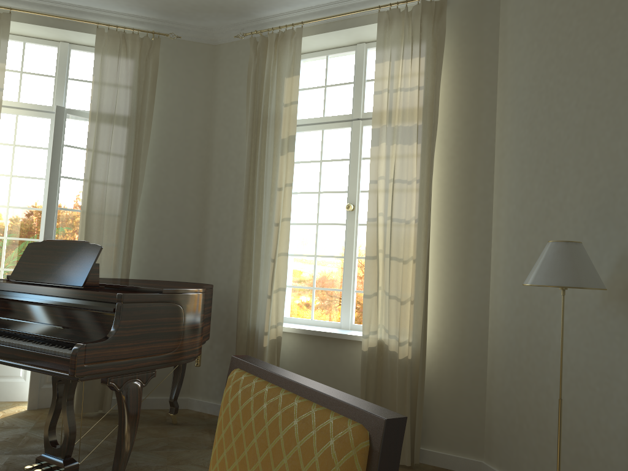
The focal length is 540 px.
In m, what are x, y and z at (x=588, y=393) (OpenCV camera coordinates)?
(1.46, 0.84, 2.90)

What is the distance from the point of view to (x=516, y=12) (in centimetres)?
379

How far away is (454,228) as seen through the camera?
157 inches

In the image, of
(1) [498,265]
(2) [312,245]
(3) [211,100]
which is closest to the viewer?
(1) [498,265]

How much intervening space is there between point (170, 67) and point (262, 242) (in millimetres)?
1979

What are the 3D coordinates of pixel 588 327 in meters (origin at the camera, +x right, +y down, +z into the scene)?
(1.48, 0.49, 2.93)

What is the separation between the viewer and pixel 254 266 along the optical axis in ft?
15.3

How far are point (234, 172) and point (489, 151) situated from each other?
90.6 inches

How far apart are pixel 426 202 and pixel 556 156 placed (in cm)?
98

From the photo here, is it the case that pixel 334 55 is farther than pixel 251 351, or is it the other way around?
pixel 334 55

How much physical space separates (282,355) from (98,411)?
1.72 metres

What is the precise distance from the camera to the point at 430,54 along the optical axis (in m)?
4.03

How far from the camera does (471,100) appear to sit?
4021 mm

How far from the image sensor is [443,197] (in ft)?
13.3

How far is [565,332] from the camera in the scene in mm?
3097

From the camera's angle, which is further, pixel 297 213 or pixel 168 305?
pixel 297 213

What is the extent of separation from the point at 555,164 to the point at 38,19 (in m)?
4.52

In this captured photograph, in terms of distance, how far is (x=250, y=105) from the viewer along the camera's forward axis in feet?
15.7

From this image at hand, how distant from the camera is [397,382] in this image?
12.7 feet

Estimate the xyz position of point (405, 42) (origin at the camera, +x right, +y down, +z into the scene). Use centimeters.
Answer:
(69, -147, 413)

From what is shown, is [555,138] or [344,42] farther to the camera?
[344,42]

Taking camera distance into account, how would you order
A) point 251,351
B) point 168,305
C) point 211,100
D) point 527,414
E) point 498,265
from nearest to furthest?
point 168,305 < point 527,414 < point 498,265 < point 251,351 < point 211,100

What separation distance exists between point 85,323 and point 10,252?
2.58 metres
